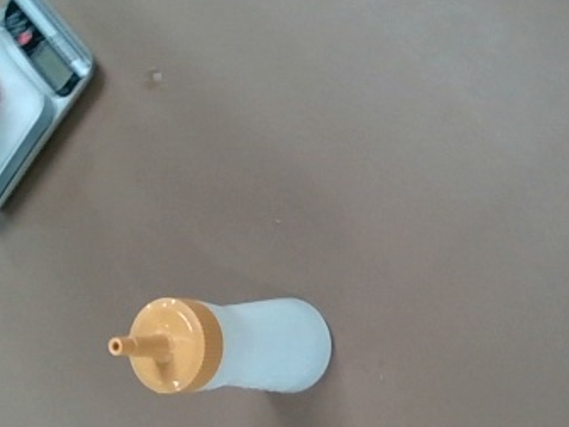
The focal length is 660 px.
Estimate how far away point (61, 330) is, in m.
0.617
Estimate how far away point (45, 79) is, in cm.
61.4
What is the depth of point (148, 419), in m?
0.562
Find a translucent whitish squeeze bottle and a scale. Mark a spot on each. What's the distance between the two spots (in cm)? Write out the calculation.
Translucent whitish squeeze bottle: at (187, 346), depth: about 35.2 cm
Scale: at (39, 62), depth: about 61.8 cm
Gap in the image plane: about 30.2 cm
Depth gap = 61.8 - 35.2 = 26.6 cm
Straight-line distance = sqrt(gap in the image plane^2 + depth gap^2) = sqrt(30.2^2 + 26.6^2) = 40.2 cm
